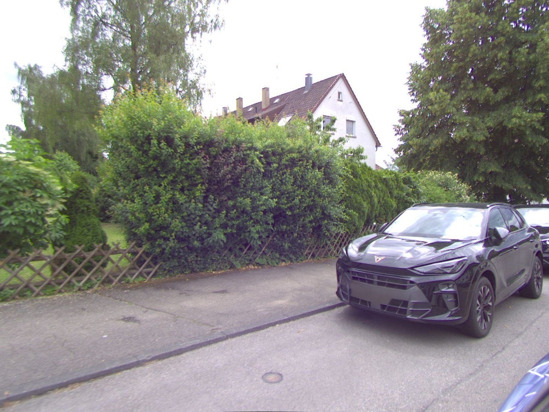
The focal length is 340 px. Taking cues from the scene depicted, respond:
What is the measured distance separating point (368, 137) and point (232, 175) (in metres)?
24.6

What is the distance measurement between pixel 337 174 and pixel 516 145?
54.3 ft

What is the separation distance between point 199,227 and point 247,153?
5.86ft

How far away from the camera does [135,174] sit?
19.4 feet

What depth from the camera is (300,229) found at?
830 cm

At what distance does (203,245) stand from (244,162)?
6.03ft

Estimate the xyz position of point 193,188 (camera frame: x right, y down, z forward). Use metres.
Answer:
(-1.53, -0.32, 6.34)

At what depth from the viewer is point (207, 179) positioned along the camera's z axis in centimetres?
644

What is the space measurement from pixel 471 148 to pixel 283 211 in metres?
18.2

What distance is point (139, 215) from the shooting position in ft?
18.4

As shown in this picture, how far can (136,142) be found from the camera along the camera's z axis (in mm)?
5688

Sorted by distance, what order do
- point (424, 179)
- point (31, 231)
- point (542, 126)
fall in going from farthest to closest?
point (542, 126), point (424, 179), point (31, 231)

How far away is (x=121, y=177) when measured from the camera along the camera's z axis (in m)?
6.42

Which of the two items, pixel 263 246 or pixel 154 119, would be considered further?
pixel 263 246

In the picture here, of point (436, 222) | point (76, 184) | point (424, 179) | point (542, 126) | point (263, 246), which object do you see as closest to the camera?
point (76, 184)

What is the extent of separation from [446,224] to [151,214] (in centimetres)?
513

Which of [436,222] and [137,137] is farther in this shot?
[436,222]

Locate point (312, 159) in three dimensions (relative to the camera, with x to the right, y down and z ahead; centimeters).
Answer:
(89, -106, 809)

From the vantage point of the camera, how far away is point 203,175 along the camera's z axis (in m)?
6.32

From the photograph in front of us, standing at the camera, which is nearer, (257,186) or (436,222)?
(436,222)

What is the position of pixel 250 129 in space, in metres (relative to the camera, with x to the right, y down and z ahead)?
(-0.49, -1.49, 6.82)

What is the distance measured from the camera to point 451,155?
65.4ft

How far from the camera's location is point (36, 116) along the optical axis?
51.6ft
